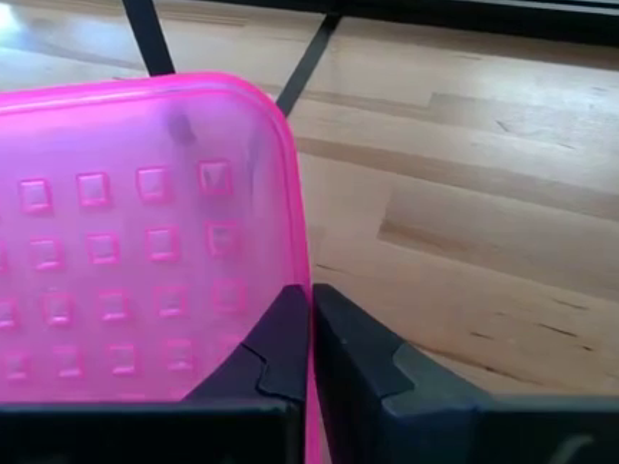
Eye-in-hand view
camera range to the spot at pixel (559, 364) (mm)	186
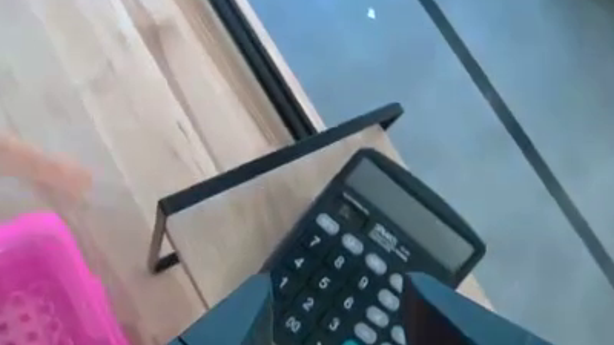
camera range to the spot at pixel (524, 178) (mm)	1750
